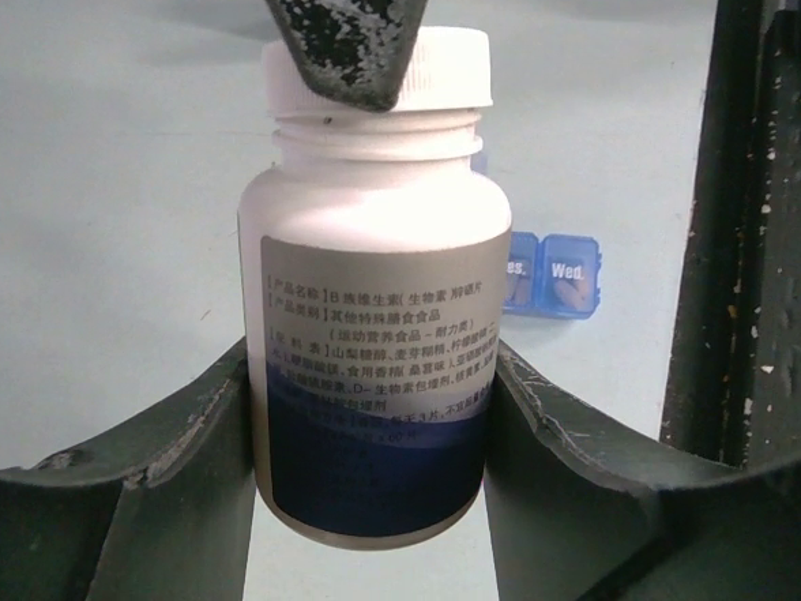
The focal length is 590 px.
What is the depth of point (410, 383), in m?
0.099
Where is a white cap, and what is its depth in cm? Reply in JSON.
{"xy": [446, 79], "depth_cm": 8.8}
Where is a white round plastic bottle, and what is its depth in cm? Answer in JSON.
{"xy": [373, 222], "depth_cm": 9.0}
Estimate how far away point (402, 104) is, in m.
0.086
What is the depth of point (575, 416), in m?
0.093
